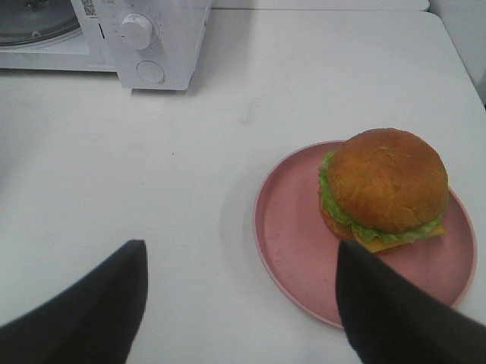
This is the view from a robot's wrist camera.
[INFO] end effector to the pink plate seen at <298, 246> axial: 21.6 cm
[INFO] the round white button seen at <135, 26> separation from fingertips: 38.5 cm
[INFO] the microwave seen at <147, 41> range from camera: 44.6 cm
